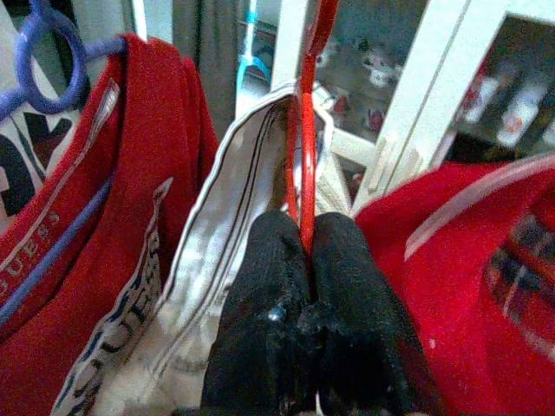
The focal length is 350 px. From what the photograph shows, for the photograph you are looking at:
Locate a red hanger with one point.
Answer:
(304, 131)

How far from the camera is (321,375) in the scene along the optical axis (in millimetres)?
62

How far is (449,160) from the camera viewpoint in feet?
2.62

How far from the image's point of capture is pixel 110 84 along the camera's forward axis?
203mm

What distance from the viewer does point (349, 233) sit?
0.260 feet

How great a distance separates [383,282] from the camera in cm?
6.7

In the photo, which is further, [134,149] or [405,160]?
[405,160]

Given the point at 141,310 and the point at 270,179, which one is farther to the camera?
the point at 141,310

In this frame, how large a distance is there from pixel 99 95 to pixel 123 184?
0.180 feet

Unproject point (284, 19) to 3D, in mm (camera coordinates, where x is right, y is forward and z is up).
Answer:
(18, 769, 414)

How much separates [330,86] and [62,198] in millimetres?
761

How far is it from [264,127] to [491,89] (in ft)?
2.46

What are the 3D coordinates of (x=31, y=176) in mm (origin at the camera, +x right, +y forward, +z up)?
(-237, 337, 30)

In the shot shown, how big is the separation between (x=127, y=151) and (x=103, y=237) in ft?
0.18

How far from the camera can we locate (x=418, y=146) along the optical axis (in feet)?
2.47

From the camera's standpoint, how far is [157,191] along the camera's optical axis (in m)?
0.25

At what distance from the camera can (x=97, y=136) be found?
204 millimetres

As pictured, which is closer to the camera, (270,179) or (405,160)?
(270,179)
